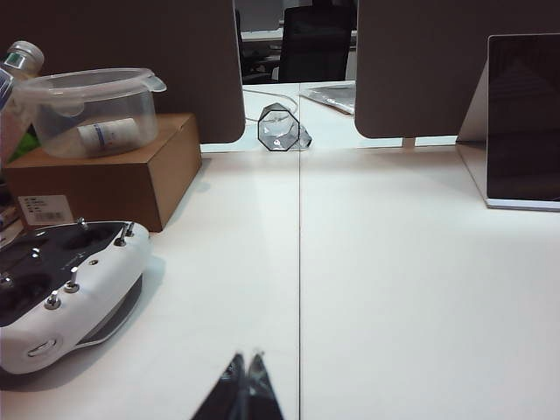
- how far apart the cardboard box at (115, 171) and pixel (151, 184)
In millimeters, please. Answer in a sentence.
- A straight line from the cardboard box at (115, 171) to pixel (151, 184) would be 41 mm long.
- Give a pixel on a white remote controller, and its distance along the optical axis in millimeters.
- (61, 280), 308 mm
